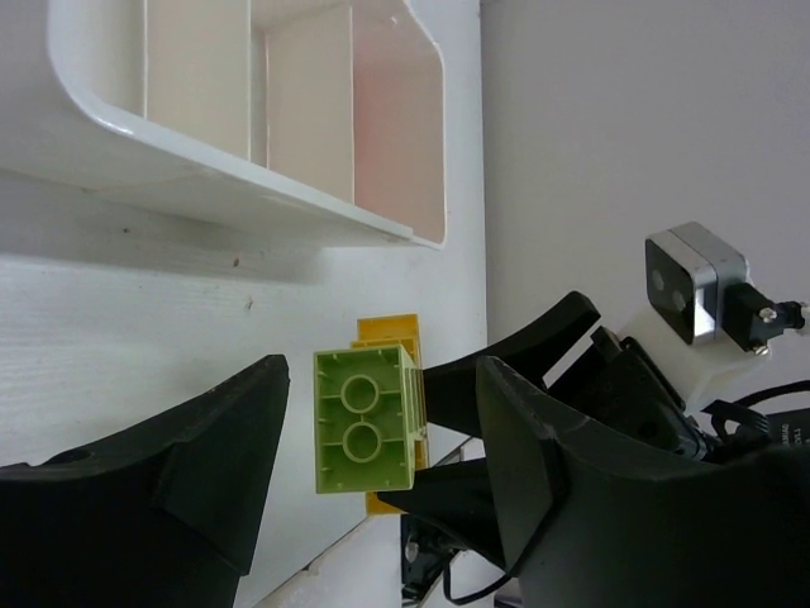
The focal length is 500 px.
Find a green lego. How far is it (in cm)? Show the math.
Pixel: (367, 386)
Edges: (365, 349), (372, 490)
Size in the image = sqrt((372 - 365)**2 + (490 - 349)**2) = 141 px
Real size ~ 4.7 cm
Depth = focal length * real size / size in the image = 500 * 4.7 / 141 = 16.7 cm
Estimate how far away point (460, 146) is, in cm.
68.4
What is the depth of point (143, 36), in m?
0.227
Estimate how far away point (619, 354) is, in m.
0.231
